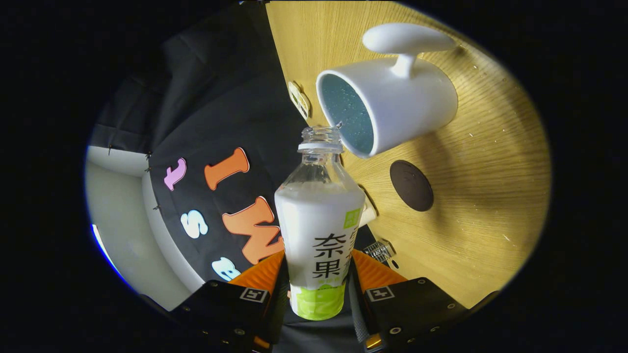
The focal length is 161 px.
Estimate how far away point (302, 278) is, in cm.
9.9
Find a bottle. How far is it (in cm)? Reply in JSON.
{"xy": [318, 235], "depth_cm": 8.6}
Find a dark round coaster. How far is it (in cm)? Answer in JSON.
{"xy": [410, 185], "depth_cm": 21.6}
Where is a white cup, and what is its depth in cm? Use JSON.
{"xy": [392, 103], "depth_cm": 6.3}
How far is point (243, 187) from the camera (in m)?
0.756
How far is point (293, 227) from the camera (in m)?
0.089
